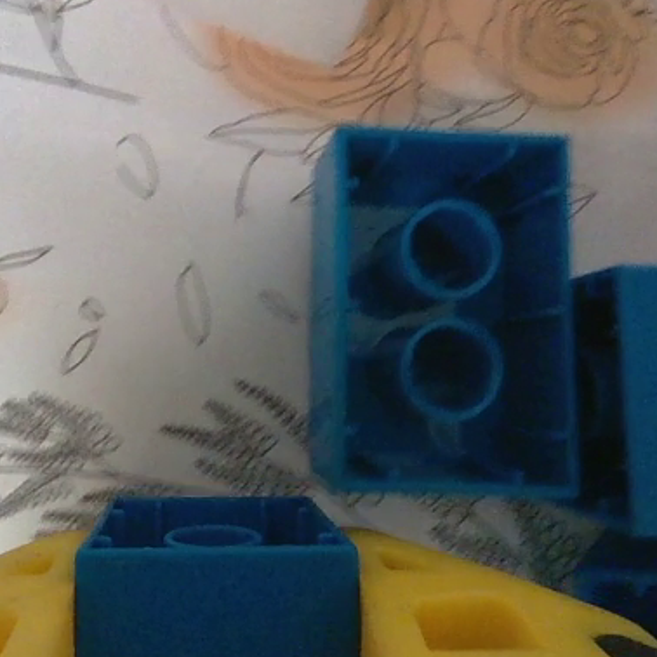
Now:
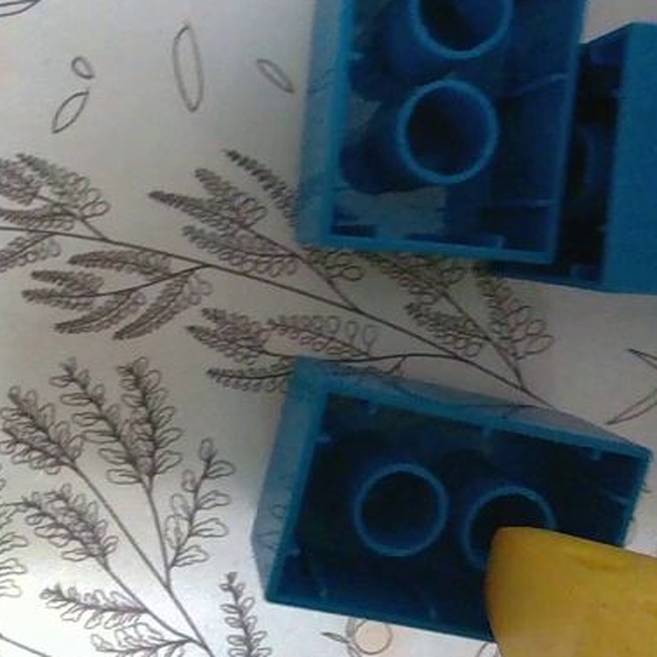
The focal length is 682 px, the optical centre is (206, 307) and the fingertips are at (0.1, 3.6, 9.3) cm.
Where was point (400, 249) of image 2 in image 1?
[418, 488]
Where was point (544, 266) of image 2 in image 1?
[570, 499]
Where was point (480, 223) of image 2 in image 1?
[497, 444]
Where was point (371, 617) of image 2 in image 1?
out of view
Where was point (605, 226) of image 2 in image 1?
[626, 465]
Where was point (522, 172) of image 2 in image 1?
[532, 400]
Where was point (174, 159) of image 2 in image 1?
[183, 392]
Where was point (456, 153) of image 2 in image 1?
[463, 389]
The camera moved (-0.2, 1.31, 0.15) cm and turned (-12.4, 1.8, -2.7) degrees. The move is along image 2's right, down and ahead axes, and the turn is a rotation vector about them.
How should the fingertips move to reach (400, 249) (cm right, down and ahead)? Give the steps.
Same point in image 1: (418, 488)
Lens distortion: small
Corrected for the turn = (418, 488) rotated by (12.4, -1.8, 2.7) degrees = (383, 344)
Shift in y = 344 - 249 = 95 px
Pixels from centre = 344 - 307 = 37 px
Depth = (focal length · move down - pixels from centre · move ahead) / shift = (682 · 1.31 - 37 · 0.15) / 95 = (893.42 - 5.55) / 95 = 887.87 / 95 = 9.3 cm
Right of the camera = (x - centre x) · depth / focal length = (400 - 206) · 9.3 / 682 = 2.6 cm
Down from the camera = (y - centre y) · depth / focal length = (249 - 307) · 9.3 / 682 = -0.8 cm
Offset = (right, down, depth) - fingertips = (2.6, -0.8, 9.3) - (0.1, 3.6, 9.3) = (2.5, -4.4, 0.0) cm
Would the fingertips close on that exact spot? no
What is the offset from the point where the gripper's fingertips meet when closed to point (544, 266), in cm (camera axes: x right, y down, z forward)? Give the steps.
Same point in image 1: (570, 499)
Lens distortion: small
Corrected for the turn = (570, 499) rotated by (12.4, -1.8, 2.7) degrees = (524, 360)
Shift in y = 360 - 266 = 94 px
Pixels from centre = 360 - 307 = 53 px
Depth = (focal length · move down - pixels from centre · move ahead) / shift = (682 · 1.31 - 53 · 0.15) / 94 = (893.42 - 7.95) / 94 = 885.47 / 94 = 9.4 cm
Right of the camera = (x - centre x) · depth / focal length = (544 - 206) · 9.4 / 682 = 4.7 cm
Down from the camera = (y - centre y) · depth / focal length = (266 - 307) · 9.4 / 682 = -0.6 cm
Offset = (right, down, depth) - fingertips = (4.7, -0.6, 9.4) - (0.1, 3.6, 9.3) = (4.6, -4.2, 0.1) cm
Would the fingertips close on that exact spot? no
